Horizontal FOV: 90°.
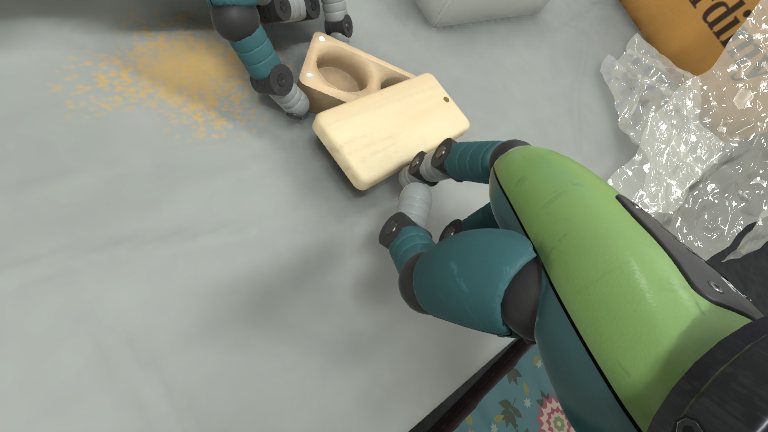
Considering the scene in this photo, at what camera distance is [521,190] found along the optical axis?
110mm

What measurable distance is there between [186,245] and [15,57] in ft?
0.41

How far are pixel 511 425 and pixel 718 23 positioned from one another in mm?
574

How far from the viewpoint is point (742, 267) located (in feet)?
6.07

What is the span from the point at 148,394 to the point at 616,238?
0.18 m

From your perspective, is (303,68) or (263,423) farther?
(303,68)

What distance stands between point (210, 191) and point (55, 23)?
121 millimetres

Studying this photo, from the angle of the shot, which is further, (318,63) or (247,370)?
(318,63)

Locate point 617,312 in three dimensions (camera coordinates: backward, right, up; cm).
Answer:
(-7.2, 4.4, -1.8)

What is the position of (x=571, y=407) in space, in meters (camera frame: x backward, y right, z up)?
(-0.076, 0.037, -0.037)

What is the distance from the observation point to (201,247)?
0.19m

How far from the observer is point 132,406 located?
154 millimetres

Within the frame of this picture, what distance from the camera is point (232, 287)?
0.616 feet

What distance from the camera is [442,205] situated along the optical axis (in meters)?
0.26

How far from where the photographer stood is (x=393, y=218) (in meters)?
0.17

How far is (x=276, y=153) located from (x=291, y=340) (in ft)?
0.35

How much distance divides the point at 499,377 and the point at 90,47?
59.5cm

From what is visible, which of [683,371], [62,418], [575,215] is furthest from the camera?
[62,418]

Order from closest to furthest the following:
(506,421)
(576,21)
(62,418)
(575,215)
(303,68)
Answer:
(575,215), (62,418), (303,68), (576,21), (506,421)

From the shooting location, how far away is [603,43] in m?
0.47

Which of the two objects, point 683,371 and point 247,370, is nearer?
point 683,371

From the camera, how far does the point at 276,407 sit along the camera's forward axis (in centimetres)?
17.5

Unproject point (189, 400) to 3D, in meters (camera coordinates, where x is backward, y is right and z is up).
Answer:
(-0.163, -0.082, -0.077)
